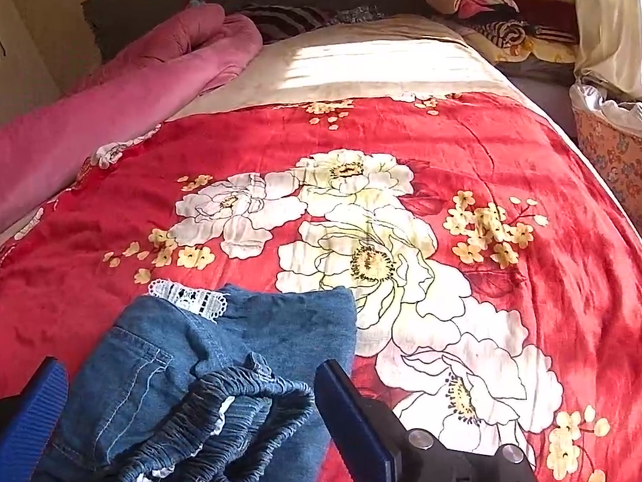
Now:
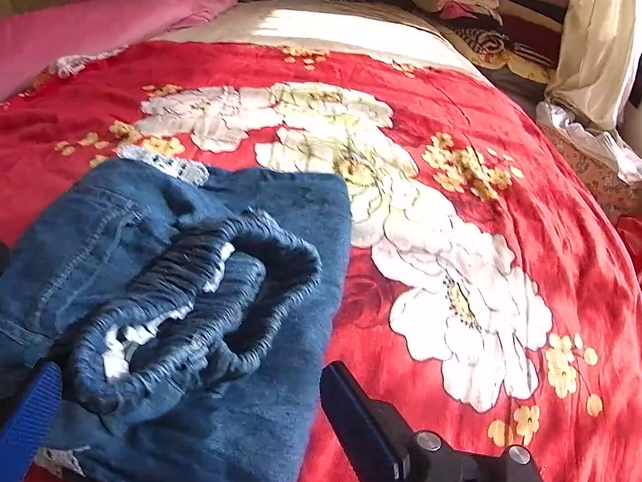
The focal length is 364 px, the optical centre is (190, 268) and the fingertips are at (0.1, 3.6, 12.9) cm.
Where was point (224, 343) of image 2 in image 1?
[224, 476]
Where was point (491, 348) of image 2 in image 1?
[488, 441]
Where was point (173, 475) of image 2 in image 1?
out of view
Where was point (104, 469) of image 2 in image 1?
out of view
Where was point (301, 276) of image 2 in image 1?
[296, 409]
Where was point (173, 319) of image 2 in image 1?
[187, 458]
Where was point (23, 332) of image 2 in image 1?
[85, 461]
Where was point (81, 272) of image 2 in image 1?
[122, 417]
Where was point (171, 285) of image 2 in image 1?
[183, 437]
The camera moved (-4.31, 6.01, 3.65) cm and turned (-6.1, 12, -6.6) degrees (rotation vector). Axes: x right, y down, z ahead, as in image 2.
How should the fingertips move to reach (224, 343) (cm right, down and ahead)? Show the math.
Same point in image 1: (224, 476)
Lens distortion: significant, but it mostly cancels in the depth
Corrected for the turn = (224, 476) rotated by (6.1, -12, 6.6) degrees = (127, 427)
Shift in x = 127 - 224 = -97 px
Pixels from centre = 127 - 190 = -63 px
Depth = (focal length * move right - pixels from centre * move ahead) / shift = (364 * (-4.31) - (-63) * 3.65) / (-97) = (-1568.84 - (-229.95)) / (-97) = -1338.89 / (-97) = 13.8 cm
Right of the camera = (x - centre x) * depth / focal length = (224 - 190) * 13.8 / 364 = 1.3 cm
Down from the camera = (y - centre y) * depth / focal length = (343 - 268) * 13.8 / 364 = 2.8 cm
Offset = (right, down, depth) - fingertips = (1.3, 2.8, 13.8) - (0.1, 3.6, 12.9) = (1.2, -0.8, 0.9) cm
Between the fingers? maybe
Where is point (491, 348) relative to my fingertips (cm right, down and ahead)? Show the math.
Same point in image 1: (488, 441)
Lens distortion: significant, but it mostly cancels in the depth
Corrected for the turn = (488, 441) rotated by (6.1, -12, 6.6) degrees = (353, 401)
Shift in x = 353 - 491 = -138 px
Pixels from centre = 353 - 190 = 163 px
Depth = (focal length * move right - pixels from centre * move ahead) / shift = (364 * (-4.31) - 163 * 3.65) / (-138) = (-1568.84 - 594.95) / (-138) = -2163.79 / (-138) = 15.7 cm
Right of the camera ~ 17.9 cm
Down from the camera ~ 4.8 cm
Offset = (right, down, depth) - fingertips = (17.9, 4.8, 15.7) - (0.1, 3.6, 12.9) = (17.8, 1.2, 2.8) cm
Between the fingers? no
